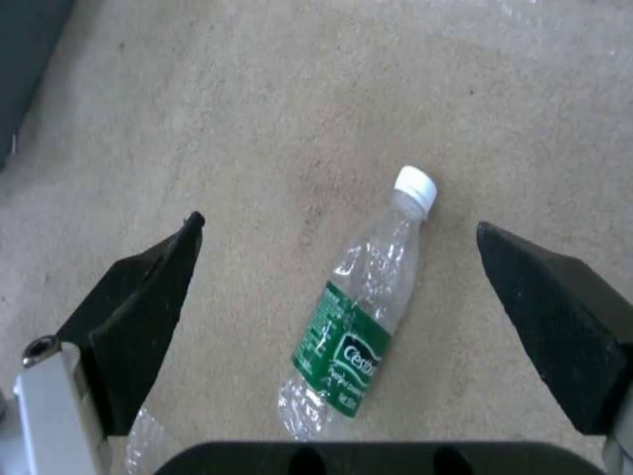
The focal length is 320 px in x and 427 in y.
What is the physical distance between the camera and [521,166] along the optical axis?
0.737ft

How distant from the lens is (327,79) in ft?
0.951

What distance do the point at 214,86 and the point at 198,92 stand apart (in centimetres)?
2.0

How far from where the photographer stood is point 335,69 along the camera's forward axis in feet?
0.947

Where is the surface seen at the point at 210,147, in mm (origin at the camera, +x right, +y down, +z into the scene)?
(-108, -69, 323)

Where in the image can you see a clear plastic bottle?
[359,310]

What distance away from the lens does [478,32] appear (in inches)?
9.91

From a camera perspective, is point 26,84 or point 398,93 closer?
point 398,93

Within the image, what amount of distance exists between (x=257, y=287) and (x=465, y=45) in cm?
22.4

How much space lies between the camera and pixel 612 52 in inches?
8.60

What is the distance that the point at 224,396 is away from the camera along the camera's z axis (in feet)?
0.888

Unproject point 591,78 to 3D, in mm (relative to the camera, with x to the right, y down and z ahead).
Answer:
(188, -83, 220)

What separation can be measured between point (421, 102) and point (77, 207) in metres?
0.389

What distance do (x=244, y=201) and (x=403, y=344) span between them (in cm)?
16.6

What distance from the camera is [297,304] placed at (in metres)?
0.263

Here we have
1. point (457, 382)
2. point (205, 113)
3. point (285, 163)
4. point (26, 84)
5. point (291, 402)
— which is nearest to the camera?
point (457, 382)

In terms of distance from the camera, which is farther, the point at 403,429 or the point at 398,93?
the point at 398,93

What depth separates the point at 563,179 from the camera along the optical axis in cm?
21.5
